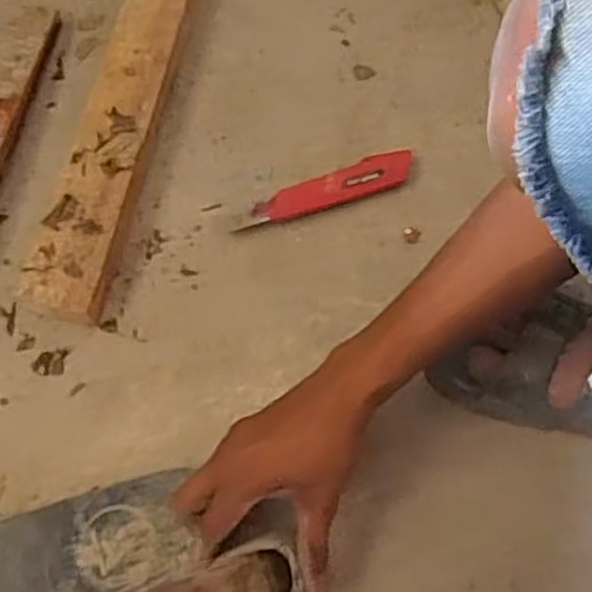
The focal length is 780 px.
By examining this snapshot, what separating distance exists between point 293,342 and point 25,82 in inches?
12.87

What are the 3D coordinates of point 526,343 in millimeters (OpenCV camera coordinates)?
(173, 34, 587)

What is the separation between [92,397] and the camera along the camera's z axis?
612 mm

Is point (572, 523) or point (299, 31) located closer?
point (572, 523)

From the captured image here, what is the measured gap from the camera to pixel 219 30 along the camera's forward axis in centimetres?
72.2

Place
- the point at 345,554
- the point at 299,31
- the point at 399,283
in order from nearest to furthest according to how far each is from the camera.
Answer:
the point at 345,554 < the point at 399,283 < the point at 299,31

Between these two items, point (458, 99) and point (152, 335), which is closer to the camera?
point (152, 335)

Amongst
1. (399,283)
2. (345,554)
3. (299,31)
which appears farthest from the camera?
(299,31)

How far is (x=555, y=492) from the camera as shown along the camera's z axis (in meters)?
0.588

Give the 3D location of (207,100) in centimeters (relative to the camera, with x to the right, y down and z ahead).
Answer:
(-8.2, -18.2, 70.5)

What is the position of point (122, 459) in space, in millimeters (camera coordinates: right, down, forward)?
(-127, 118, 598)

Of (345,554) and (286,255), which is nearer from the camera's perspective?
(345,554)

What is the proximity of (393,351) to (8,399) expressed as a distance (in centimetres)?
30.4

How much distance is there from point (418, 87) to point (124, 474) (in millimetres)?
421

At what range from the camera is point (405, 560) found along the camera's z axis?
0.573m

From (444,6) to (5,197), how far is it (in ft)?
1.482

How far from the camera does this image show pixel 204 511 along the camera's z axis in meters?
0.524

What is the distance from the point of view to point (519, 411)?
0.591 metres

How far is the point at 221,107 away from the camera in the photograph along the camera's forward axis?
2.309 ft

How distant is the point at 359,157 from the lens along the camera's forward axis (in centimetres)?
69.2

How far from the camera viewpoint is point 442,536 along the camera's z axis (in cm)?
57.9

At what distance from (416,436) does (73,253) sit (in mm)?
298

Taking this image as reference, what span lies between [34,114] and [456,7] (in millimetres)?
417
